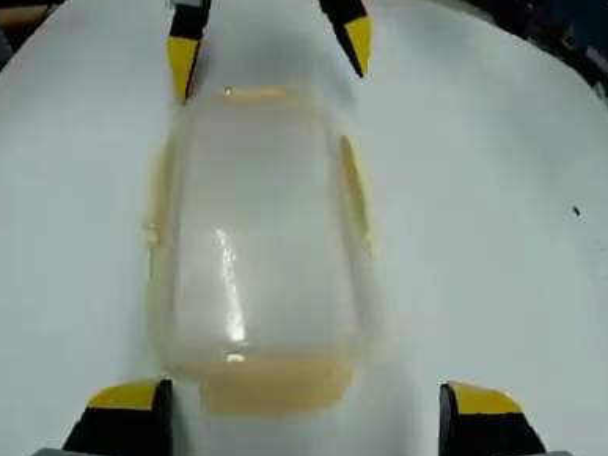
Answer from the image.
Measure the point at (508, 231) to the point at (76, 330), straight line.
[A] 28.3 centimetres [B] 43.6 centimetres
=> [A] 28.3 centimetres
Next: the point at (439, 293) or the point at (79, 235), which is closer to the camera?
[A] the point at (439, 293) [B] the point at (79, 235)
=> [B] the point at (79, 235)
Does the point at (261, 403) lie farther from the camera than the point at (508, 231)?
[A] Yes [B] No
=> [B] No
What's the depth to the point at (511, 326)?
[A] 17.5 centimetres [B] 38.4 centimetres [C] 84.2 centimetres
=> [A] 17.5 centimetres
